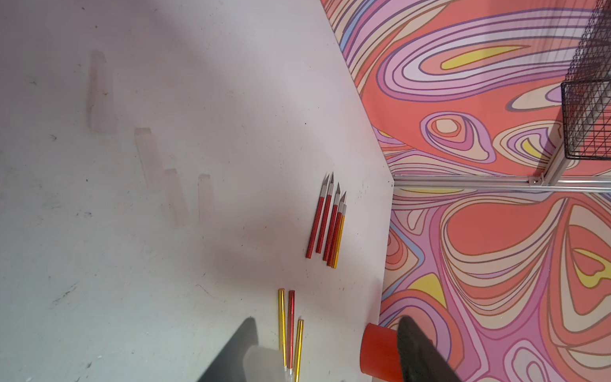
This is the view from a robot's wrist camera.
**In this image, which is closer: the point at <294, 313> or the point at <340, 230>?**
The point at <294, 313>

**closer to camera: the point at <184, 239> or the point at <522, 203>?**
The point at <184, 239>

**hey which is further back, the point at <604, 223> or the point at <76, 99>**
The point at <604, 223>

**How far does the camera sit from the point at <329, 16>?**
0.483 m

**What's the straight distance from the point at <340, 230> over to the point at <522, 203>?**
0.643 m

